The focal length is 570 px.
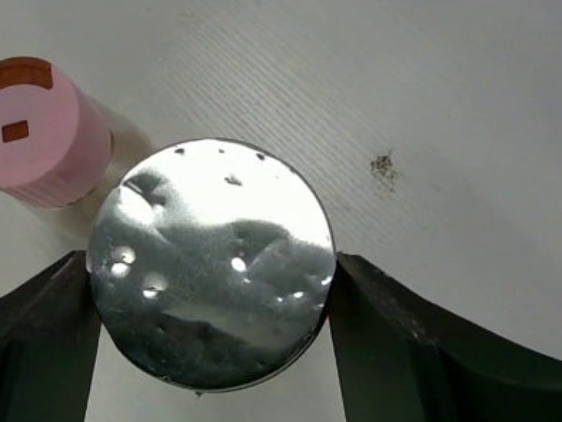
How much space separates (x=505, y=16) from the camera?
0.293m

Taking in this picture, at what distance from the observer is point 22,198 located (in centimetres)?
18.5

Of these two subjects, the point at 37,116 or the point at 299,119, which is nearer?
the point at 37,116

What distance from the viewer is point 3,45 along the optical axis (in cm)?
29.6

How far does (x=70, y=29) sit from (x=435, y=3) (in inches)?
7.68

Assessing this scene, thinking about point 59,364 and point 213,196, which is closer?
point 59,364

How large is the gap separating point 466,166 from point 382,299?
188 millimetres

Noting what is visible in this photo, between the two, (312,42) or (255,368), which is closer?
(255,368)

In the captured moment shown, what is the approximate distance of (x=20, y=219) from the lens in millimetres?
277

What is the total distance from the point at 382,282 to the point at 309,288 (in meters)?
0.016

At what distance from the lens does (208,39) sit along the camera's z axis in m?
0.294

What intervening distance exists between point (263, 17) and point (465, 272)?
0.162 metres

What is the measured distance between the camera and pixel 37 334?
3.68 inches

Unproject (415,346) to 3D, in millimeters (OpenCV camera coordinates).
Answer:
(19, 20, 86)

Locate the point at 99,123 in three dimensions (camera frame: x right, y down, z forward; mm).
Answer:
(-64, -31, 191)

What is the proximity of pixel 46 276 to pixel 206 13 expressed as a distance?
0.217m

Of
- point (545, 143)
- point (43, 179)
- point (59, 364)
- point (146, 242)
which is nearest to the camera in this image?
point (59, 364)

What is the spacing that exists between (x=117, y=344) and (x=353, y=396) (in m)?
0.052

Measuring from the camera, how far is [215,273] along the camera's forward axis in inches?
4.97

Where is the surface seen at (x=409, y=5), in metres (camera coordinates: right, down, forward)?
(0.066, -0.106, 0.295)

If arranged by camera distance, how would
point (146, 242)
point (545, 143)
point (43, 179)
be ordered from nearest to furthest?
point (146, 242), point (43, 179), point (545, 143)

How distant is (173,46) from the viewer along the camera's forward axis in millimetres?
293

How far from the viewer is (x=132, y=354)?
123 mm
